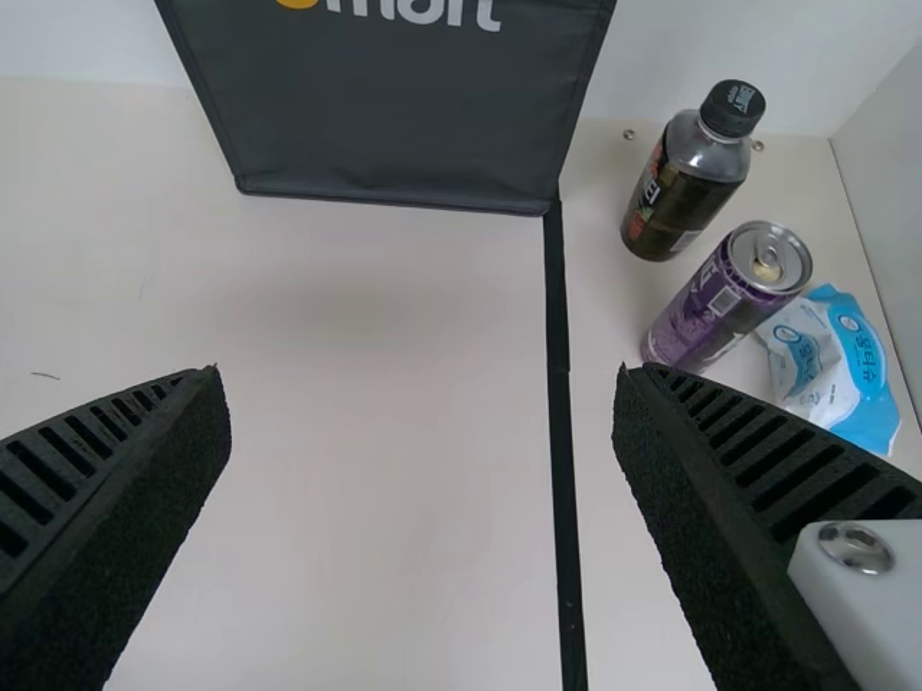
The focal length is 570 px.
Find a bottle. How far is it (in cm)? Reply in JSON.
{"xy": [696, 169], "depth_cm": 42.3}
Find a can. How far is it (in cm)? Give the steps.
Pixel: (759, 265)
Edges: (695, 275), (754, 328)
Size in pixels = sqrt((754 - 695)**2 + (328 - 275)**2) = 79 px
Real size ~ 5.2 cm
Distance from the camera = focal length * real size / size in pixels = 570 * 5.2 / 79 = 37.5 cm
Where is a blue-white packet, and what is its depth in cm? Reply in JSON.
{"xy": [827, 360], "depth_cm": 42.4}
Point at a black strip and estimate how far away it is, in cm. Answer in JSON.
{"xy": [555, 272], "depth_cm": 51.8}
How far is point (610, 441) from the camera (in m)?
0.453
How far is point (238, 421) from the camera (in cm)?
43.8
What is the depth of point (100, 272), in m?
0.484
